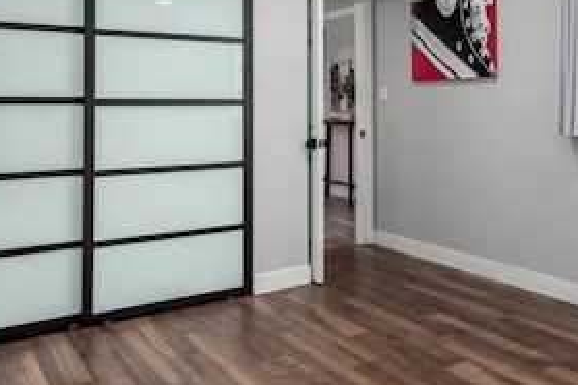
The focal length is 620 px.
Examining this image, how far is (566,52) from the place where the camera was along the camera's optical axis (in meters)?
3.50

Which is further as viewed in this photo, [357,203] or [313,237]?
[357,203]

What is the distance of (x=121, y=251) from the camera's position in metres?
4.18

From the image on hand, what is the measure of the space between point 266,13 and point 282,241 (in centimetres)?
163

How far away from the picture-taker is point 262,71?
14.6ft

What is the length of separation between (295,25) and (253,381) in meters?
2.50

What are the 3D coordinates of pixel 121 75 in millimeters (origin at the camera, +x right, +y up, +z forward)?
(-982, 738, 4080)

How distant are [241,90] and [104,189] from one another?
105 centimetres

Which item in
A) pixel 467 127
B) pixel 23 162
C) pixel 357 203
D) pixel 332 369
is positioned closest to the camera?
pixel 332 369

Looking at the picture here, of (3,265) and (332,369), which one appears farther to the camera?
(3,265)

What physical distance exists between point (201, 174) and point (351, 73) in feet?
13.7

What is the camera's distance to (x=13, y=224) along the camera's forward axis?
3.92 metres

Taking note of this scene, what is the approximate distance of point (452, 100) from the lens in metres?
4.75

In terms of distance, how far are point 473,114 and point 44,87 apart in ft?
9.28

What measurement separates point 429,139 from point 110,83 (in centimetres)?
244

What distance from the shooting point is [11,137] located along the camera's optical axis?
3860 mm

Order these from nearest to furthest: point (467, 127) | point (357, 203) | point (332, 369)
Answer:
point (332, 369) → point (467, 127) → point (357, 203)

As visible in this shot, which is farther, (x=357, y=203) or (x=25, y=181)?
(x=357, y=203)

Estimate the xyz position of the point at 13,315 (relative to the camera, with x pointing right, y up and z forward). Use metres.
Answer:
(-1.44, -0.64, 3.96)

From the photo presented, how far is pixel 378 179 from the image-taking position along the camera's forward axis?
18.9ft

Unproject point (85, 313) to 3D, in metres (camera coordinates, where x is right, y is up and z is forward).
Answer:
(-1.12, -0.68, 4.11)

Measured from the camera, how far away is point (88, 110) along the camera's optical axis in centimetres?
399

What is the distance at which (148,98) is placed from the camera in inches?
164
